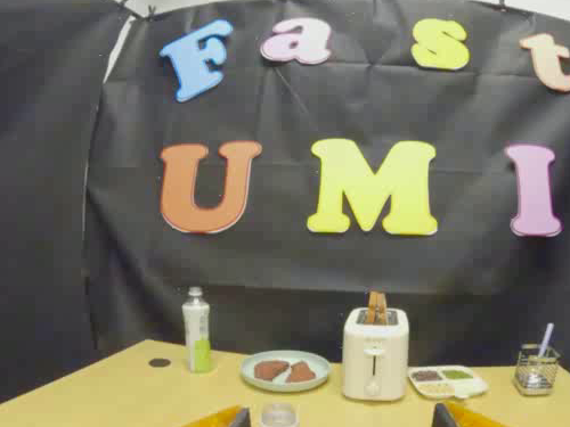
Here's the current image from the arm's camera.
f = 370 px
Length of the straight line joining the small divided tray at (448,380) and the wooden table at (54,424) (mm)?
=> 761 mm.
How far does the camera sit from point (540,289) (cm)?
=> 78.7 cm.
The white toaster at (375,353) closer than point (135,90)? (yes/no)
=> Yes.
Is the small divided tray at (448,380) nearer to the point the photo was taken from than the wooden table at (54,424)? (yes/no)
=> No.
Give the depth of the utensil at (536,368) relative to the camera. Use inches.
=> 21.3 in.
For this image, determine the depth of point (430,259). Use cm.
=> 87.5 cm.
